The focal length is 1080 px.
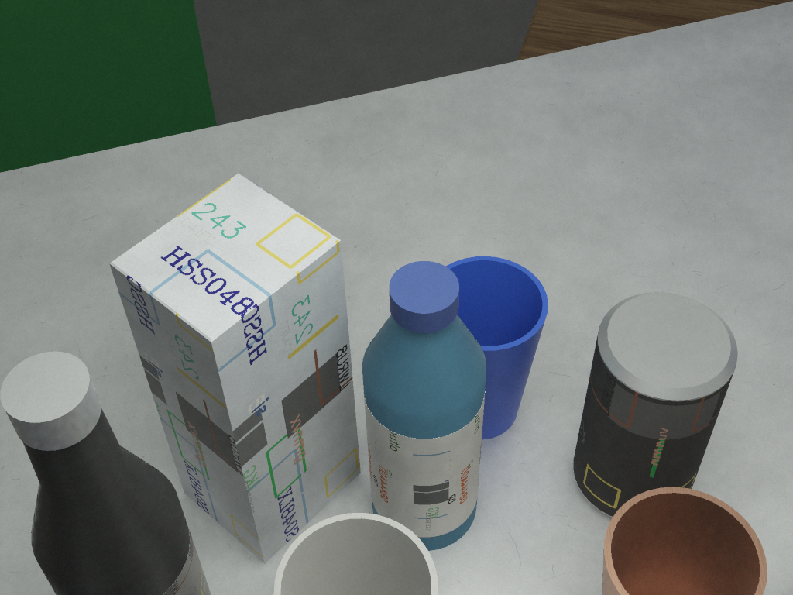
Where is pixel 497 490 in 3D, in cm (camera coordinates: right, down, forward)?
(5.6, 10.8, 60.1)

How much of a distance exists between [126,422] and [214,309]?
0.224 meters

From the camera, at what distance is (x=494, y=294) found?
23.66 inches

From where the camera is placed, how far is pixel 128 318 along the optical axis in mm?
485

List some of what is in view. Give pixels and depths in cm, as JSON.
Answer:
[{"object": "box", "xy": [247, 359], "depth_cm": 45.7}, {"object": "can", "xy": [651, 397], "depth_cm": 49.7}]

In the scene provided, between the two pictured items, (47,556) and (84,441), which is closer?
(84,441)

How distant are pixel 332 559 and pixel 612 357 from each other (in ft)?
0.539

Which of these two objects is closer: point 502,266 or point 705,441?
point 705,441

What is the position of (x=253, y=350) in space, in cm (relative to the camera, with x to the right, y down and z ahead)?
(-6.1, 2.3, 45.7)

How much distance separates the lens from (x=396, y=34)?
7.395 ft

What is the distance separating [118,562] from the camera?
414mm

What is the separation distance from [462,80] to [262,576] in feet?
1.425

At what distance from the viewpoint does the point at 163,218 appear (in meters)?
0.747

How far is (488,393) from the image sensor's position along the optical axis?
579 mm

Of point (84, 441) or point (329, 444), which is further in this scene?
point (329, 444)

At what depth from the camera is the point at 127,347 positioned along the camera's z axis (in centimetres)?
67.3

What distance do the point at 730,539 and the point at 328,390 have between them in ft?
0.652

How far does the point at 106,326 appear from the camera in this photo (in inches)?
26.94
